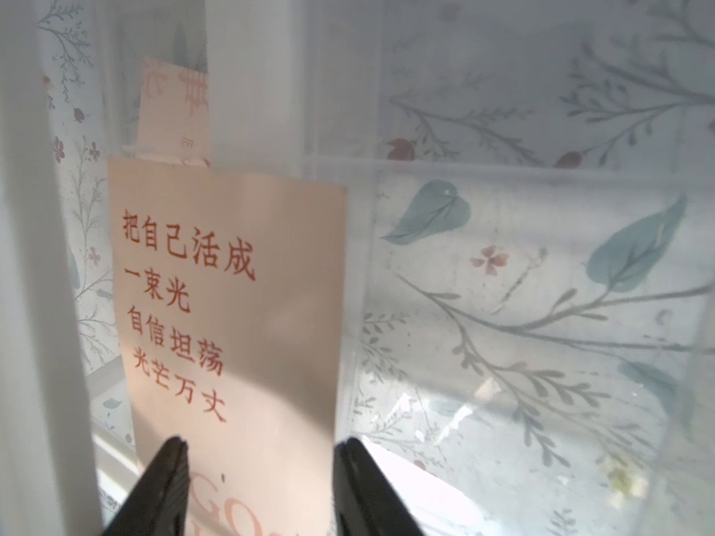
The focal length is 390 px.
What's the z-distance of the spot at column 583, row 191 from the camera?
Approx. 14 centimetres

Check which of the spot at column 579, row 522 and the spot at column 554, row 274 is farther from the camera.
The spot at column 579, row 522

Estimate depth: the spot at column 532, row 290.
Approx. 16 centimetres

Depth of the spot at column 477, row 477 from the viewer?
Approx. 19 centimetres

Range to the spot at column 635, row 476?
Approx. 16 centimetres

